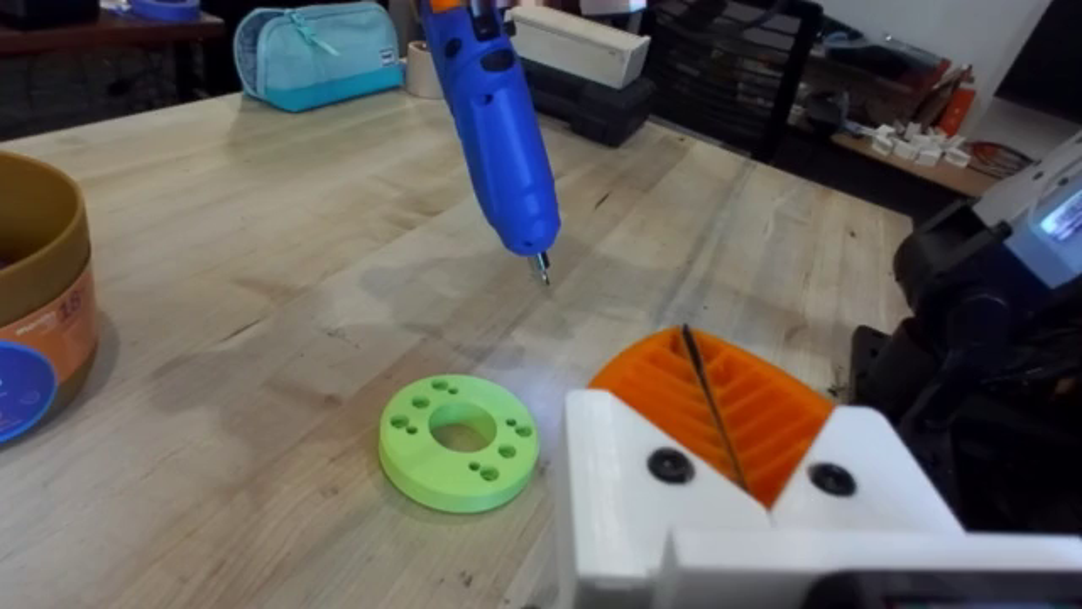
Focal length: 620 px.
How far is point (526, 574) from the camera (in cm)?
29.6
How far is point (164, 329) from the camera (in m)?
0.37
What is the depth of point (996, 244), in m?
0.34
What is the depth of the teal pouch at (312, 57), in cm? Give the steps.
Real span ≈ 19.2 cm
Edges: (236, 63), (398, 51)
Span in pixels = sqrt((398 - 236)^2 + (63 - 51)^2) = 162 px
Depth = focal length * real span / span in pixels = 620 * 19.2 / 162 = 73.5 cm
